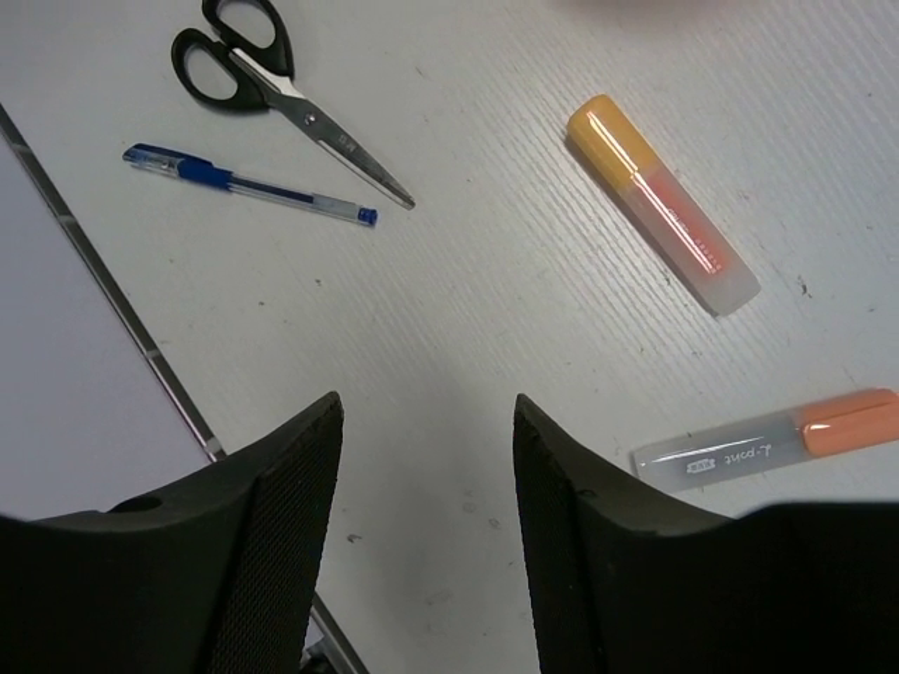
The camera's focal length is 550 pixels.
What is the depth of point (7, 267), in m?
0.33
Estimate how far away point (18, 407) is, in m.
0.33
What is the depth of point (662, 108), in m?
0.26
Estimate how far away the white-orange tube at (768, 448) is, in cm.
25.5
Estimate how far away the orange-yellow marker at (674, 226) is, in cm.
25.2
